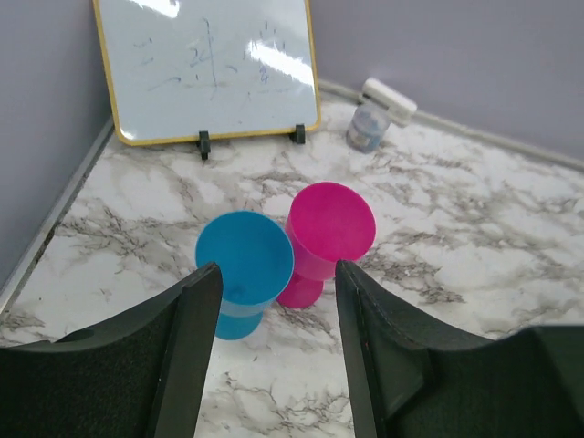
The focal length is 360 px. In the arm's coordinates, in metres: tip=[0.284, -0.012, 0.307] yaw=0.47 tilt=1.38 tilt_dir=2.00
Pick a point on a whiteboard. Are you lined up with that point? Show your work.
Whiteboard: at (222, 67)
Going straight down, the gripper lands at: (235, 364)
Offset right in the picture ≈ -0.052 m
Offset up in the picture ≈ 0.385 m
Picture right, in the arm's axes = (cos(yaw), sin(yaw)) = (cos(0.47), sin(0.47)) = (0.892, 0.453)
Picture up, in the arm's axes = (-sin(yaw), cos(yaw)) = (-0.453, 0.892)
Move = offset right · picture right + offset up · picture up = -0.052 · (0.892, 0.453) + 0.385 · (-0.453, 0.892) = (-0.221, 0.320) m
Target = tip + move = (0.284, -0.012) + (-0.221, 0.320) = (0.063, 0.308) m
Distance to move = √((-0.221)² + 0.320²) = 0.389 m
Lined up (within 0.02 m)? 0.389 ≥ 0.02, so no
